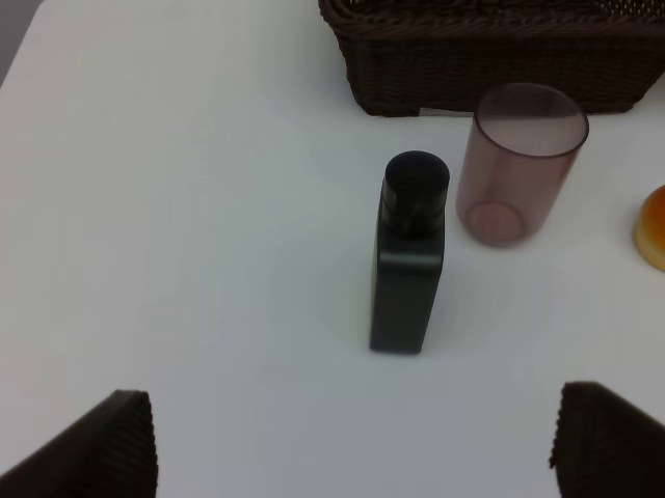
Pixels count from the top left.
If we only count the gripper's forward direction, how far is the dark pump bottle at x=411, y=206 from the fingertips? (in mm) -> Roughly 180 millimetres ahead of the tips.
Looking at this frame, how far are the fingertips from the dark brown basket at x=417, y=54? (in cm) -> Around 36.7 centimetres, I'd say.
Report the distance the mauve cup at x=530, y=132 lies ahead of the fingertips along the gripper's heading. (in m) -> About 0.295 metres.
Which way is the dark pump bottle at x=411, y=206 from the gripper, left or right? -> right
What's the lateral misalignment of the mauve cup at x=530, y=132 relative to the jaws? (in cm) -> About 12.0 centimetres right.
